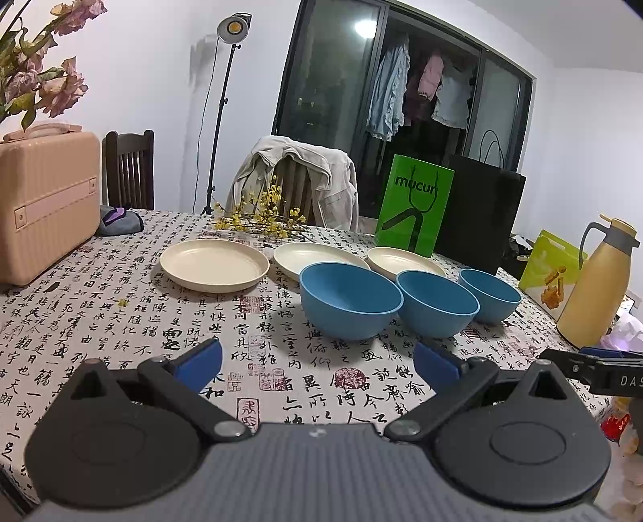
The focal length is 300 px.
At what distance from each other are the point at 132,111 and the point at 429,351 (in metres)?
1.291

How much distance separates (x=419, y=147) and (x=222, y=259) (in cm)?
381.9

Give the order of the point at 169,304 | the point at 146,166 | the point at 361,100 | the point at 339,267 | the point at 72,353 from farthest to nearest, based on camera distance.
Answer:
the point at 361,100, the point at 146,166, the point at 339,267, the point at 169,304, the point at 72,353

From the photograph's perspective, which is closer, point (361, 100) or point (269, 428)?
point (269, 428)

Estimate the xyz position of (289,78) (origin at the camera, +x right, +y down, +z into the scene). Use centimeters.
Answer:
(-21.7, -140.7, 191.1)

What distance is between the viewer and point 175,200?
1846 millimetres

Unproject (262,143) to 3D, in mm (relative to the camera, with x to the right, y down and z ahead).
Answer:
(-276, -609, 1375)

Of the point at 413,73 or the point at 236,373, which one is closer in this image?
the point at 236,373

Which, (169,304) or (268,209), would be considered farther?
(268,209)

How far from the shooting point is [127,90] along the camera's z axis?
80.7 centimetres

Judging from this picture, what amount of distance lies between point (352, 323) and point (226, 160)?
1.807 metres

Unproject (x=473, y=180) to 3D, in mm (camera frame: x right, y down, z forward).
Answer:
(488, -275, 829)

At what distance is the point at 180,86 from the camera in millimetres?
1424

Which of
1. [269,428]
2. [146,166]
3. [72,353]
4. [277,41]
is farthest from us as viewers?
[277,41]

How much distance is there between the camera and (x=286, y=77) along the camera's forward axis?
1.893 m

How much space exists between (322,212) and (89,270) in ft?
3.921

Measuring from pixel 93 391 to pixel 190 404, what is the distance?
0.040m

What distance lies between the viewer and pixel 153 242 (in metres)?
0.606

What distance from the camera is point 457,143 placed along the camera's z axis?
3683 mm

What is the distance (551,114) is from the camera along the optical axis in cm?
211.7

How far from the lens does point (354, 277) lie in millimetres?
501

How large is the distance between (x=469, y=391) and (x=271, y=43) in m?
2.287

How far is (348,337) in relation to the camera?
39.7cm
